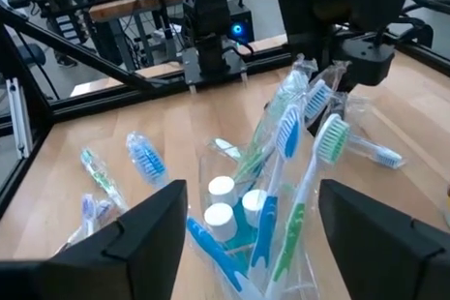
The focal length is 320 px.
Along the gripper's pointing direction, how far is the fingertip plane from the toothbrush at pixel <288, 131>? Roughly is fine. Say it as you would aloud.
Eight centimetres
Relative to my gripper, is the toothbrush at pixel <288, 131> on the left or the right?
Right
